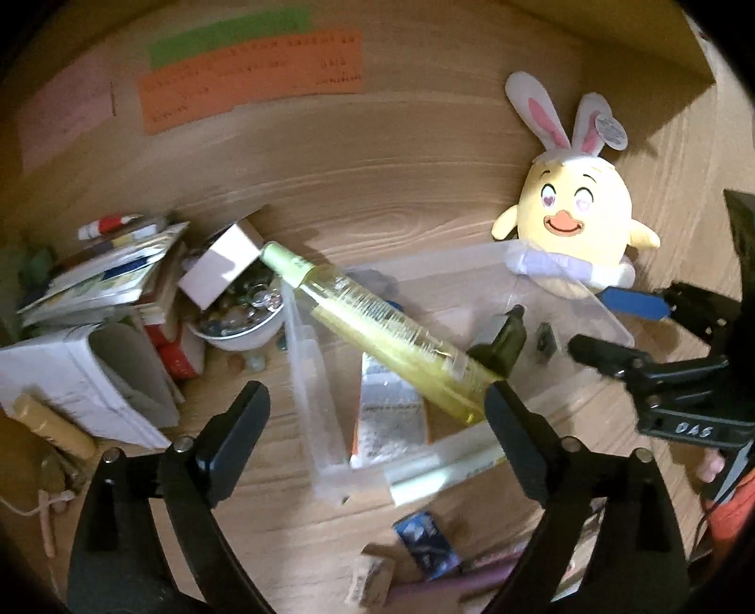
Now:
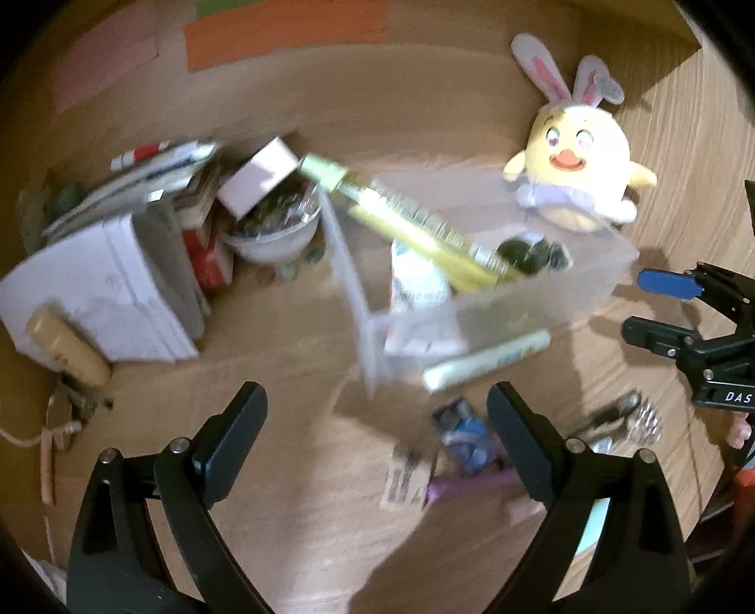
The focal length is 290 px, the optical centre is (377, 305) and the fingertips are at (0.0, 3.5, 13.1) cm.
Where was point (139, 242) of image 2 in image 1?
[98, 359]
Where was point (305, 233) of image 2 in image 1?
[270, 327]
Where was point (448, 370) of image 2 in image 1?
[414, 486]
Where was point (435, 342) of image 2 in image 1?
[403, 455]
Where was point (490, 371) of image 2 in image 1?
[458, 483]
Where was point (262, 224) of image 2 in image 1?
[226, 317]
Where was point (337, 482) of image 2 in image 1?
[309, 577]
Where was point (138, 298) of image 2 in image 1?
[108, 404]
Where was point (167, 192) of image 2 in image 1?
[120, 304]
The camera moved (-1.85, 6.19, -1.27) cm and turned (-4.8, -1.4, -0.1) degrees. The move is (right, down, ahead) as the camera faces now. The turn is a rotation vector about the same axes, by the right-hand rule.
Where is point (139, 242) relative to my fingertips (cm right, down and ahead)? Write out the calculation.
In image 1: (98, 359)
Lens distortion: too large to triangulate
Depth: about 13.1 cm
Right of the camera: about -14.6 cm
Down from the camera: about -3.9 cm
From the fingertips = (right, down, depth) - fingertips = (-14.6, -3.9, 13.1) - (0.0, 3.5, 13.1) = (-14.6, -7.4, 0.0) cm
Between the fingers? no
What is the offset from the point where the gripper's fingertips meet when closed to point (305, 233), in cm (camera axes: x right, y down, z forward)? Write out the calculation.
In image 1: (270, 327)
Lens distortion: too large to triangulate
Depth: about 25.0 cm
Right of the camera: about -6.4 cm
Down from the camera: about -6.5 cm
From the fingertips = (right, down, depth) - fingertips = (-6.4, -6.5, 25.0) - (0.0, 3.5, 13.1) = (-6.4, -10.0, 11.9) cm
Between the fingers? no
